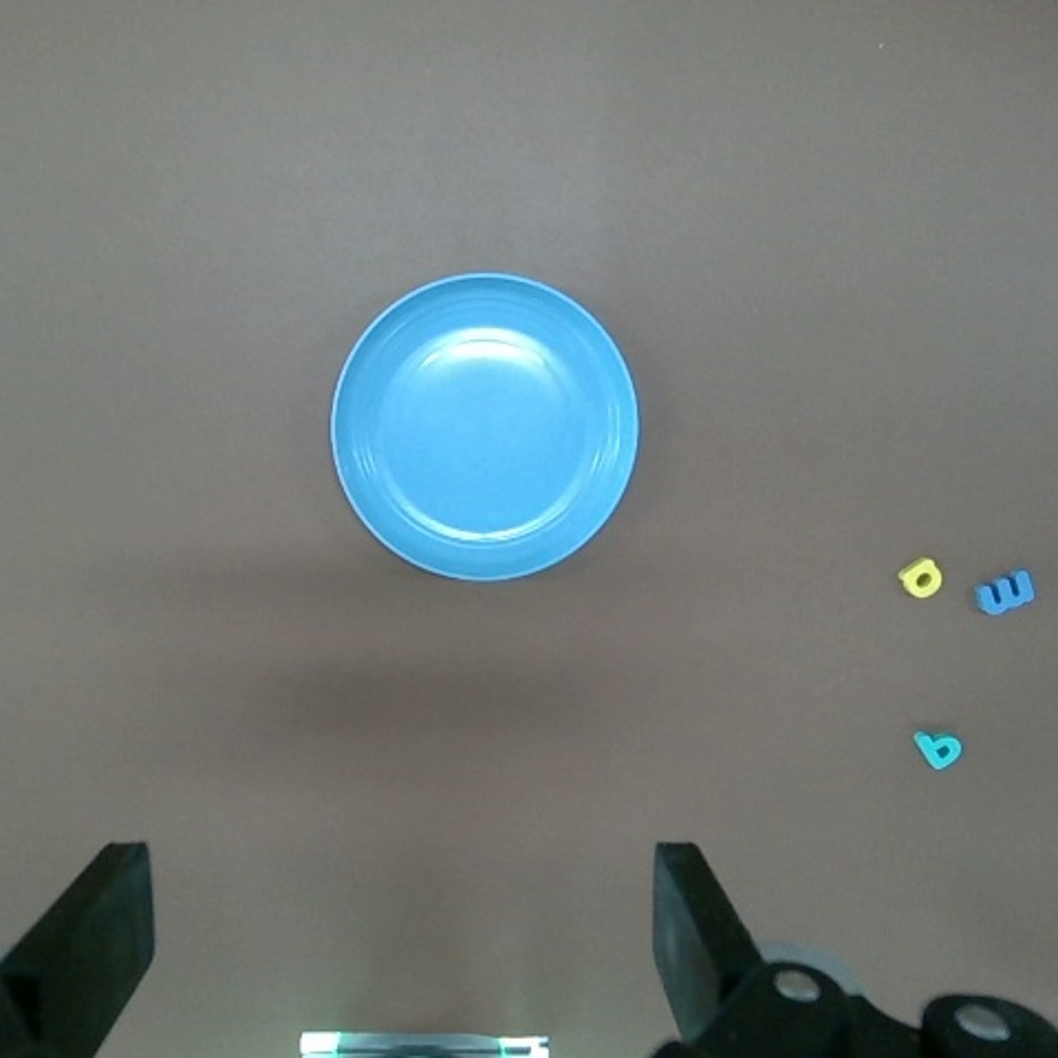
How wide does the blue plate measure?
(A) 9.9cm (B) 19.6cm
B
